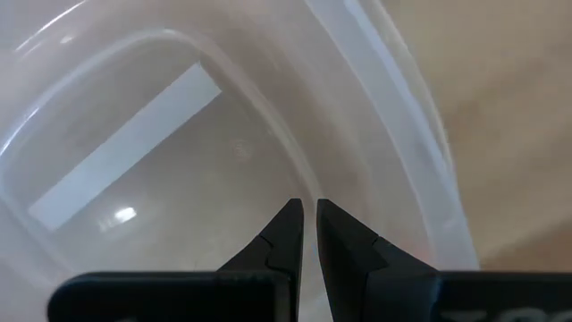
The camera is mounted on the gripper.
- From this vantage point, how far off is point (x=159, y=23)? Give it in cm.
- About 9.8 centimeters from the camera.
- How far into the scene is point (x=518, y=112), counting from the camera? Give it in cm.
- Its depth is about 9.8 centimeters.
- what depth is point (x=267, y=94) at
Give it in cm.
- Point (x=267, y=94) sits about 10.7 centimeters away.
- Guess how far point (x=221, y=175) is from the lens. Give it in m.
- Point (x=221, y=175) sits about 0.117 meters away.
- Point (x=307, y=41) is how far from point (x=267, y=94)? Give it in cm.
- Approximately 2.3 centimeters.
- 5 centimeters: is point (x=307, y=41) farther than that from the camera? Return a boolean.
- true
